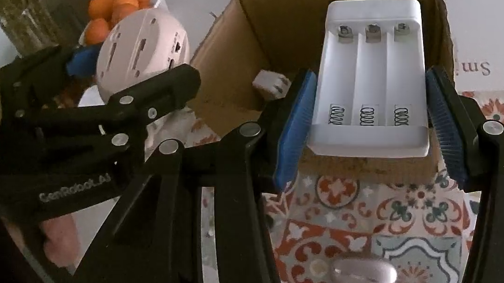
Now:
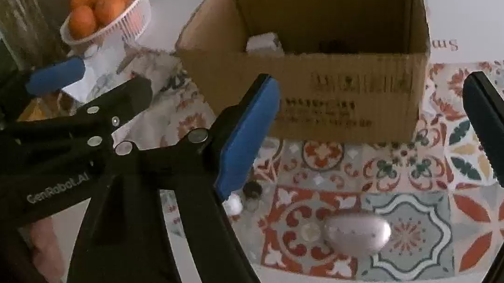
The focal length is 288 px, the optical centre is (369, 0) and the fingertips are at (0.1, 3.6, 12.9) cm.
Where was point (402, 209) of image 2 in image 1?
[412, 253]
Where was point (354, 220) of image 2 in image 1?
[361, 262]
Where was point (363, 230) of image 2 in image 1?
[368, 273]
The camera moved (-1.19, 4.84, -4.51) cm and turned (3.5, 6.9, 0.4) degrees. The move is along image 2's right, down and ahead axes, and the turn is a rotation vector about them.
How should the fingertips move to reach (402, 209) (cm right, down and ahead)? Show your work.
Same point in image 1: (412, 253)
Lens distortion: too large to triangulate
Depth ≈ 22.8 cm
Right of the camera ≈ 3.3 cm
Down from the camera ≈ 20.8 cm
Offset = (right, down, depth) − fingertips = (3.3, 20.8, 22.8) − (0.1, 3.6, 12.9) = (3.2, 17.2, 9.9) cm
Between the fingers? no
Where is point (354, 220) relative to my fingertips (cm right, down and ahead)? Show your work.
Same point in image 1: (361, 262)
Lens distortion: too large to triangulate
Depth ≈ 20.0 cm
Right of the camera ≈ -1.4 cm
Down from the camera ≈ 19.5 cm
Offset = (right, down, depth) − fingertips = (-1.4, 19.5, 20.0) − (0.1, 3.6, 12.9) = (-1.5, 15.9, 7.1) cm
Between the fingers? no
